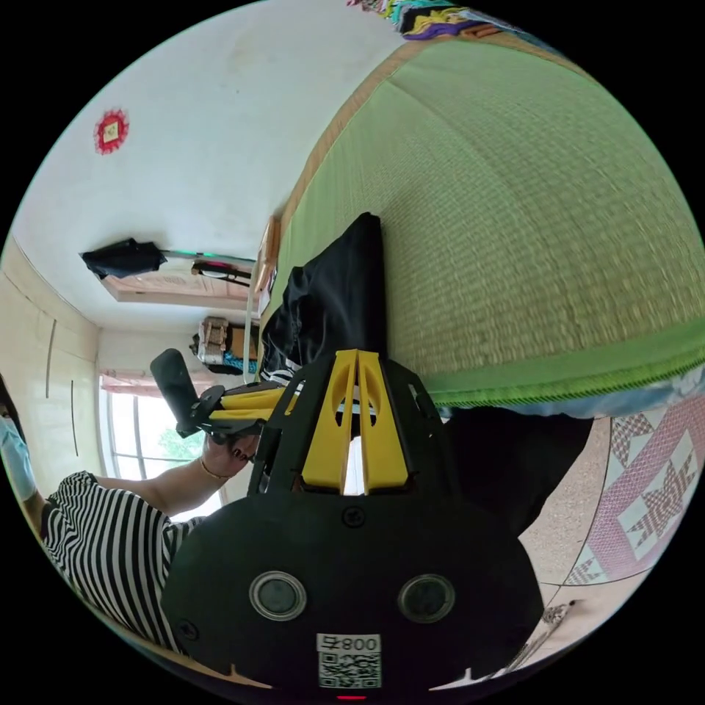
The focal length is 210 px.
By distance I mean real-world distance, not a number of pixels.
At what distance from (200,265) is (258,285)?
0.720 metres

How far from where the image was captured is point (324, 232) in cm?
44.3

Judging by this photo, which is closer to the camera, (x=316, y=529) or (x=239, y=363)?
(x=316, y=529)

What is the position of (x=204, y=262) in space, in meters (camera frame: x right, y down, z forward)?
(-1.213, -0.781, 1.293)

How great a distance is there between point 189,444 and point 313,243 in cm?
402.6

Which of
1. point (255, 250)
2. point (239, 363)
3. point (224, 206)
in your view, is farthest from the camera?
point (239, 363)

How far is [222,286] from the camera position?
182.9 centimetres

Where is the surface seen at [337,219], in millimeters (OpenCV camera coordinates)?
(-38, -304, 387)

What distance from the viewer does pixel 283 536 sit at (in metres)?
0.039

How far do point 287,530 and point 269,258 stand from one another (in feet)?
3.808

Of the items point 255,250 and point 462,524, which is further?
point 255,250

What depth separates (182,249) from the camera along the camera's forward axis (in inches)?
44.25

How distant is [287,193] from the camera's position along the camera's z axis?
888 millimetres

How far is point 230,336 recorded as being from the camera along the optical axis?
2571 mm

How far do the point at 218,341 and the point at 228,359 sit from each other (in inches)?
12.29

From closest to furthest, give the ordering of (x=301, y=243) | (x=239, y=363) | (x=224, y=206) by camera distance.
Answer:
(x=301, y=243), (x=224, y=206), (x=239, y=363)

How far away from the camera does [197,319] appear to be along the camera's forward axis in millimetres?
2406

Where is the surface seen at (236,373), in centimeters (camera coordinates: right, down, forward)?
(-187.3, 21.7, 295.7)

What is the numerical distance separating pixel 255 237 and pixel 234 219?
222 millimetres

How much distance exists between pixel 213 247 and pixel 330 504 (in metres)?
1.811

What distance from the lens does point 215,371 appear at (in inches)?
111.33

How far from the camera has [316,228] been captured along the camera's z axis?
496 mm

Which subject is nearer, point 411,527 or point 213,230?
point 411,527
